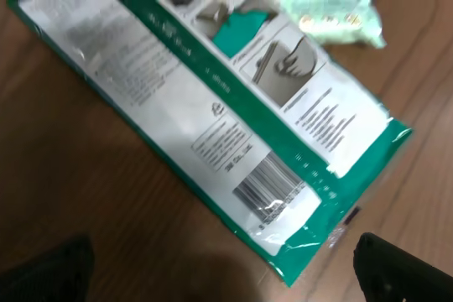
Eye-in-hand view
- Before grasping the packet seen at (269,130), what lateral and vertical alignment move is needed? Tell me briefly.
- You'd go 31 millimetres to the right and 6 millimetres up.
- Determine the axial distance between the fingertips and the packet seen at (269,130). Tell me briefly.
- Still 96 millimetres.
